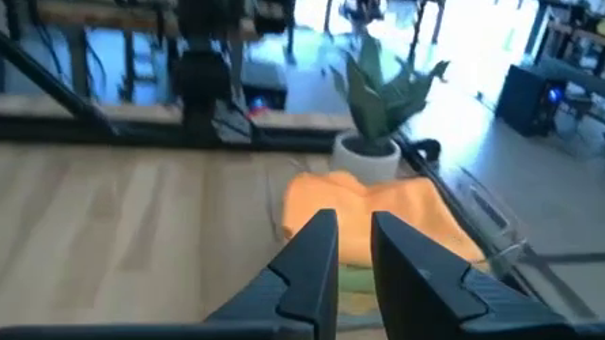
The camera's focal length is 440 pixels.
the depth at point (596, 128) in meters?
3.84
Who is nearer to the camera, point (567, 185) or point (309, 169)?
point (309, 169)
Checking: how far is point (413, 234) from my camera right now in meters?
0.09
